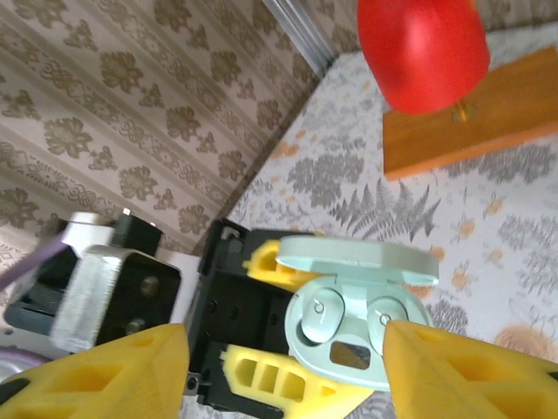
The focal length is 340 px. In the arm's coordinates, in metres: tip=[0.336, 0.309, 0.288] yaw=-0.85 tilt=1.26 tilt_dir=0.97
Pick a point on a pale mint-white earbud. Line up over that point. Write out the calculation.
Pale mint-white earbud: at (386, 309)
Spot straight below the gripper: (369, 380)
Offset right in the image: about 0.014 m
Offset up in the image: about 0.021 m
Image right, in the arm's axes = (cos(yaw), sin(yaw)) = (cos(-0.85), sin(-0.85)) = (0.660, -0.751)
Image up, in the arm's axes = (-sin(yaw), cos(yaw)) = (0.751, 0.660)
Move = offset right * image right + offset up * image up = 0.014 * (0.660, -0.751) + 0.021 * (0.751, 0.660) = (0.025, 0.003) m
Goal = tip + move = (0.336, 0.309) + (0.025, 0.003) = (0.361, 0.312) m
Distance to move = sqrt(0.025^2 + 0.003^2) = 0.025 m
Lined up to begin with (within 0.02 m)? 0.025 >= 0.02, so no
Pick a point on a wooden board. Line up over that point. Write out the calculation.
Wooden board: at (512, 105)
Spot straight below the gripper: (369, 380)
Offset right in the image: about 0.142 m
Offset up in the image: about 0.309 m
Image right, in the arm's axes = (cos(yaw), sin(yaw)) = (cos(-0.85), sin(-0.85)) = (0.660, -0.751)
Image up, in the arm's axes = (-sin(yaw), cos(yaw)) = (0.751, 0.660)
Move = offset right * image right + offset up * image up = 0.142 * (0.660, -0.751) + 0.309 * (0.751, 0.660) = (0.326, 0.097) m
Goal = tip + move = (0.336, 0.309) + (0.326, 0.097) = (0.662, 0.406) m
Distance to move = sqrt(0.326^2 + 0.097^2) = 0.340 m
Lined up to begin with (within 0.02 m)? 0.340 >= 0.02, so no
